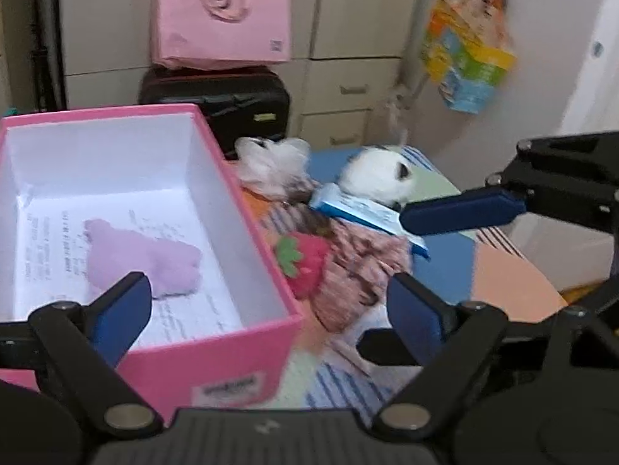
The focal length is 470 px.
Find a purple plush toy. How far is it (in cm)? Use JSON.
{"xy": [170, 263], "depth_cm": 40.2}
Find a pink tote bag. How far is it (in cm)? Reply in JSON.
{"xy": [222, 12], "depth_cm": 105.1}
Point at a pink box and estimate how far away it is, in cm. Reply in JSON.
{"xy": [149, 169], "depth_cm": 50.7}
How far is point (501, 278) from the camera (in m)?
0.47
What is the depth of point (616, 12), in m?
0.76
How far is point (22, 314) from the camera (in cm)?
35.7
